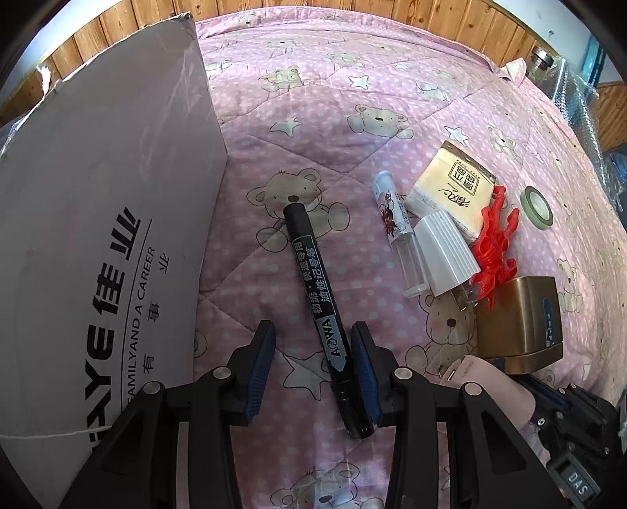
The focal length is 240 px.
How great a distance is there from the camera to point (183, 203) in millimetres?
104

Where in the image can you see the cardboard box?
(97,195)

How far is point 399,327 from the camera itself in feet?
0.41

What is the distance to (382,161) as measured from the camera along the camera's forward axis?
16.9 centimetres

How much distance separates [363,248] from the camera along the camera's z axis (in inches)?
5.61

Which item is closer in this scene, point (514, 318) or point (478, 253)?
point (514, 318)

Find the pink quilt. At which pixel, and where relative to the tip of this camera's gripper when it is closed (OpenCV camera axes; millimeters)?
(313, 117), offset (0, -167, 56)

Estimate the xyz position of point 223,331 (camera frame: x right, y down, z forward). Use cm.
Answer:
(-4.9, 3.6, 12.2)

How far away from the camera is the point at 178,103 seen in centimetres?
7.9

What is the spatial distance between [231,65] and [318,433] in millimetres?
402

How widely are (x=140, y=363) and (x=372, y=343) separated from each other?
0.10m

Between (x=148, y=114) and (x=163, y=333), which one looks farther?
(x=163, y=333)

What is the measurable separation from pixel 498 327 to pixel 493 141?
234 mm

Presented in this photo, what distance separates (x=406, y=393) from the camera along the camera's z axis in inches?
2.64

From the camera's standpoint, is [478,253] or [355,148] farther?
[355,148]

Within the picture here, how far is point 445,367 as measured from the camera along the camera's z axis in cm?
11.8

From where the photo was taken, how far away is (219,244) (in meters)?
0.14

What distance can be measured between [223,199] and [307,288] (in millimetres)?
86

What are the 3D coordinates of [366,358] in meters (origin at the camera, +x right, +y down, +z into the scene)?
(0.021, 0.037, 0.089)
